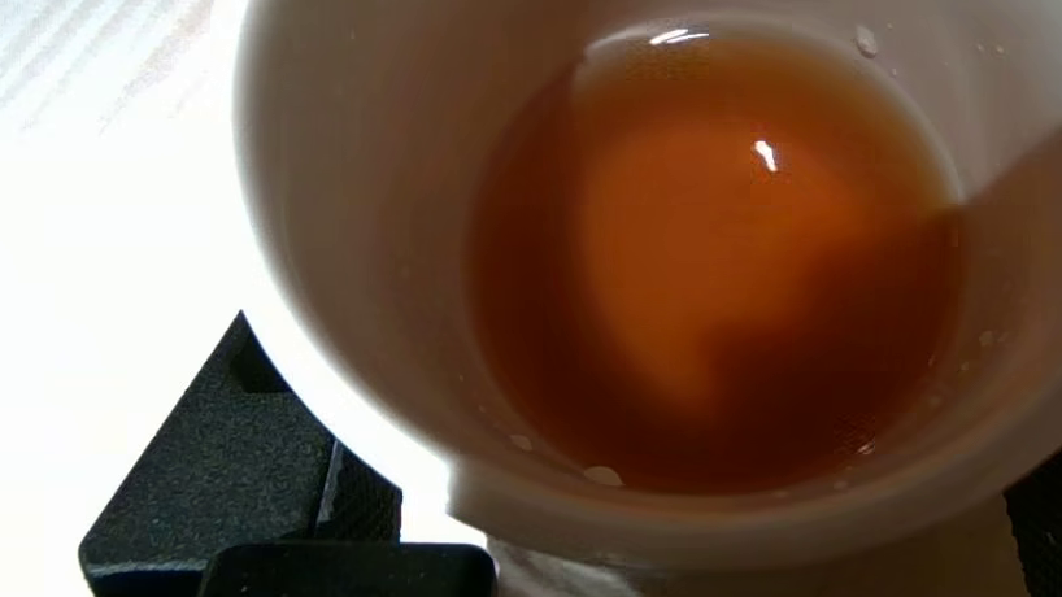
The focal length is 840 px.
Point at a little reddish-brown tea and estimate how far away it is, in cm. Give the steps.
Pixel: (714, 262)
Edge pixels: (473, 298), (955, 221)
Span in the image = √((955 − 473)² + (298 − 221)²) = 488 px
True span ≈ 6.2 cm
Distance from the camera = focal length × true span ÷ span in the image = 840 × 6.2 ÷ 488 = 10.7 cm
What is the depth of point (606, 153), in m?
0.115
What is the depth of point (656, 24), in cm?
11.2
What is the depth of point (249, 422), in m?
0.074
